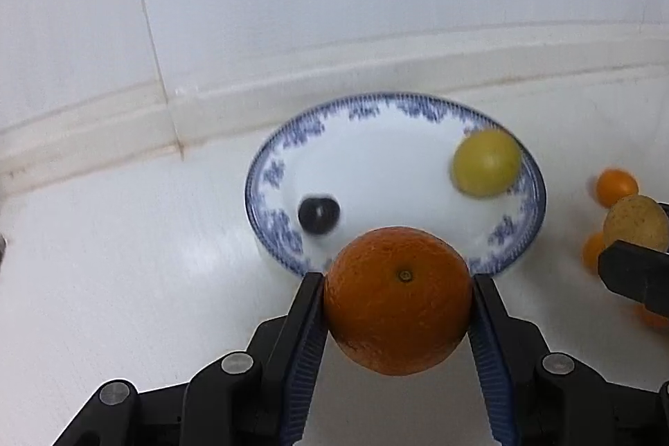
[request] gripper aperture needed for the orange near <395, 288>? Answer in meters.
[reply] 0.037 meters
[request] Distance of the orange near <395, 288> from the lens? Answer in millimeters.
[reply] 97 millimeters
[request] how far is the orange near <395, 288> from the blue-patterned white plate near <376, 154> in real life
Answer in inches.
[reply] 9.9 inches
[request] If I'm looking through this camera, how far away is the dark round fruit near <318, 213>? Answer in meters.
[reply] 0.268 meters
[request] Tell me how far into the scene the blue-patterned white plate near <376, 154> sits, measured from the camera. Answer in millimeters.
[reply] 344 millimeters
